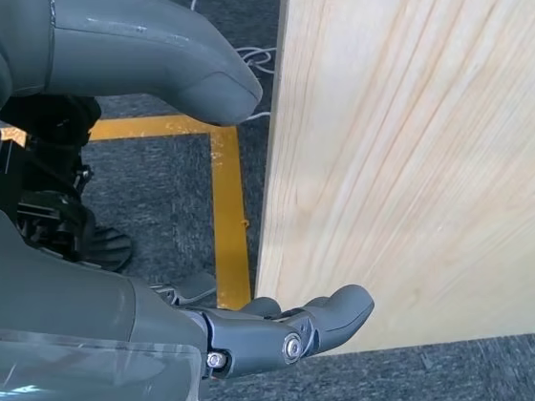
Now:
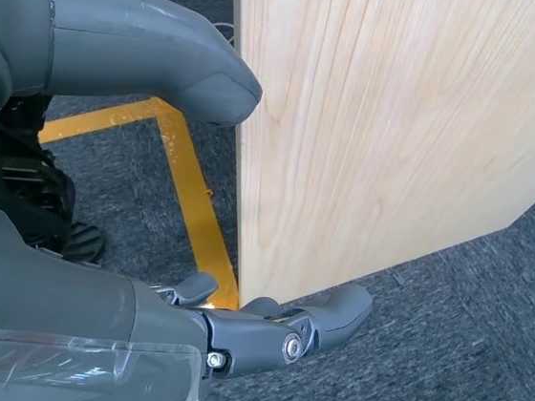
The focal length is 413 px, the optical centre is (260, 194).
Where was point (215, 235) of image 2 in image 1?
[242, 269]
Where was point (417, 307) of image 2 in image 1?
[441, 398]
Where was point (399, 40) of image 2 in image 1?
[465, 156]
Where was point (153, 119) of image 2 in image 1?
[206, 135]
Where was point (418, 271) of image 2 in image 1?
[450, 357]
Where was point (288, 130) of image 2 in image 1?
[319, 222]
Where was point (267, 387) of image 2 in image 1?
out of view
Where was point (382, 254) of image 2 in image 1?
[412, 334]
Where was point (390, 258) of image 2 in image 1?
[420, 338]
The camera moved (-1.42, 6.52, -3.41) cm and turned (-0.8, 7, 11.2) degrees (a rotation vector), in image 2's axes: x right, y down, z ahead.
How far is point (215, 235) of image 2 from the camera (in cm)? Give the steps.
Match in image 1: (242, 269)
Lens distortion: small
Corrected for the turn = (242, 269) rotated by (0.8, -7, -11.2) degrees = (206, 271)
Shift in y = 271 − 235 = 36 px
Pixels from centre = 271 − 194 = 77 px
Depth = (focal length × move down − pixels from centre × move ahead) / shift = (413 × 6.52 − 77 × (-3.41)) / 36 = (2692.76 − (-262.57)) / 36 = 2955.33 / 36 = 82.1 cm
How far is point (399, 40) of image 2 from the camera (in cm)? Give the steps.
Match in image 1: (465, 156)
Lens distortion: small
Corrected for the turn = (465, 156) rotated by (0.8, -7, -11.2) degrees = (395, 120)
Shift in y = 120 − 40 = 80 px
Pixels from centre = 120 − 194 = -74 px
Depth = (focal length × move down − pixels from centre × move ahead) / shift = (413 × 6.52 − (-74) × (-3.41)) / 80 = (2692.76 − 252.34) / 80 = 2440.42 / 80 = 30.5 cm
